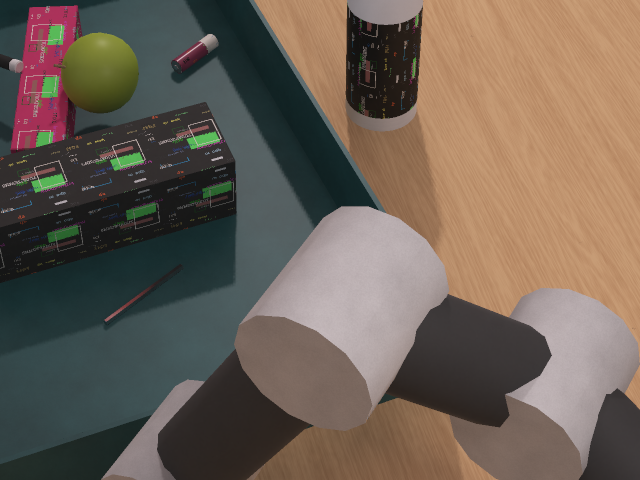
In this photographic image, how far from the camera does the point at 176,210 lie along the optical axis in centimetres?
117.2

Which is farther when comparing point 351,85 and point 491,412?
point 351,85

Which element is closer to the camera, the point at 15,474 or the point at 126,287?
the point at 15,474

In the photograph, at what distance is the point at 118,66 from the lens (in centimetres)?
121.9

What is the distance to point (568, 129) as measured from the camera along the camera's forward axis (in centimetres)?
128.1

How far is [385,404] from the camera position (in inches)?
42.28

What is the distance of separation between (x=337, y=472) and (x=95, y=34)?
0.445m

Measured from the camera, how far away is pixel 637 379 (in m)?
1.089

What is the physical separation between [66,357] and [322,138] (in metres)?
0.278

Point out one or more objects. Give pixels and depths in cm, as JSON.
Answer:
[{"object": "box", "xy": [43, 80], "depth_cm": 126.5}]

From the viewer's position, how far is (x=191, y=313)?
1.131 metres

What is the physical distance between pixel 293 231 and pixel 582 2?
41.6 cm

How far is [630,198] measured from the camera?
4.008ft

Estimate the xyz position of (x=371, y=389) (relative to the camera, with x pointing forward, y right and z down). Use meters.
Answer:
(0.657, 0.023, 0.068)

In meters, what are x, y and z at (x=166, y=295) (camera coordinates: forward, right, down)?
(1.144, -0.122, 0.044)

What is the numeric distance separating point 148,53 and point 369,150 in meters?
0.241

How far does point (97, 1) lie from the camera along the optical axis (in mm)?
1405

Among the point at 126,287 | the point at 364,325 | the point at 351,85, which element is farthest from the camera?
the point at 351,85
